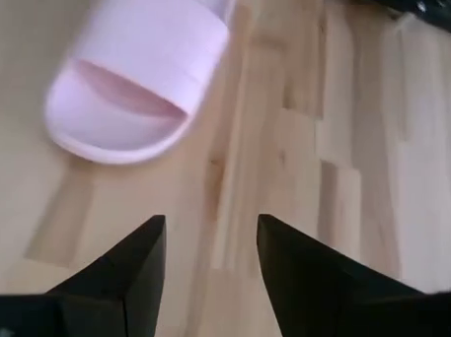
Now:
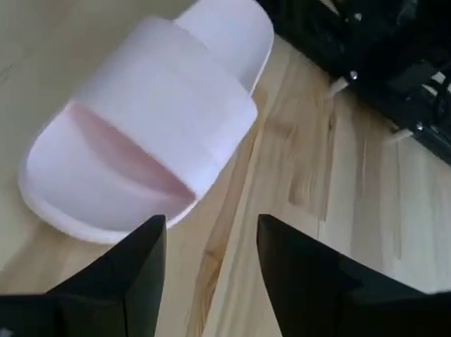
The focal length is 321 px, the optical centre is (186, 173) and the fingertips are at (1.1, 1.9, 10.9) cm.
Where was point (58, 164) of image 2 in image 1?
[73, 109]
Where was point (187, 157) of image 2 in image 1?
[174, 83]
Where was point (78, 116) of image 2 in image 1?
[81, 69]
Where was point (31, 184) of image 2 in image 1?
[54, 127]
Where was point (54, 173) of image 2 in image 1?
[71, 116]
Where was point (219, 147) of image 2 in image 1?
[198, 68]
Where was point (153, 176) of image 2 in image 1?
[149, 104]
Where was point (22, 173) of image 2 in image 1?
[47, 121]
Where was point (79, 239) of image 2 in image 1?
[101, 163]
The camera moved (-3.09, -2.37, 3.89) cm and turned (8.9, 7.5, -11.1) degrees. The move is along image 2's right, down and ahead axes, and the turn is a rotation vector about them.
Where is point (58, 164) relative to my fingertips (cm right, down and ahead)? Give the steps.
Same point in image 1: (73, 109)
Lens distortion: small
With the camera's turn undone = (73, 109) rotated by (-8.9, -7.5, 11.1) degrees = (37, 132)
Disparity in y = 132 - 164 = -32 px
Pixels from centre = 132 - 173 = -41 px
Depth = (focal length × move down - pixels from centre × move ahead) / disparity = (321 × (-2.37) - (-41) × 3.89) / (-32) = (-760.77 - (-159.49)) / (-32) = -601.28 / (-32) = 18.8 cm
Right of the camera = (x - centre x) × depth / focal length = (58 - 186) × 18.8 / 321 = -7.5 cm
Down from the camera = (y - centre y) × depth / focal length = (164 - 173) × 18.8 / 321 = -0.5 cm
From the fingertips = (right, down, depth) - fingertips = (-7.5, -0.5, 18.8) - (1.1, 1.9, 10.9) = (-8.6, -2.4, 7.9) cm
If I closed now, would that point be between the fingertips? no
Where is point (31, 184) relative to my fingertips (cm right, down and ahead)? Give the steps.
Same point in image 1: (54, 127)
Lens distortion: small
With the camera's turn undone = (54, 127) rotated by (-8.9, -7.5, 11.1) degrees = (12, 146)
Disparity in y = 146 - 184 = -38 px
Pixels from centre = 146 - 173 = -27 px
Depth = (focal length × move down - pixels from centre × move ahead) / disparity = (321 × (-2.37) - (-27) × 3.89) / (-38) = (-760.77 - (-105.03)) / (-38) = -655.74 / (-38) = 17.3 cm
Right of the camera = (x - centre x) × depth / focal length = (31 - 186) × 17.3 / 321 = -8.4 cm
Down from the camera = (y - centre y) × depth / focal length = (184 - 173) × 17.3 / 321 = 0.6 cm
From the fingertips = (right, down, depth) - fingertips = (-8.4, 0.6, 17.3) - (1.1, 1.9, 10.9) = (-9.5, -1.3, 6.4) cm
If I closed now, would that point be between the fingertips? no
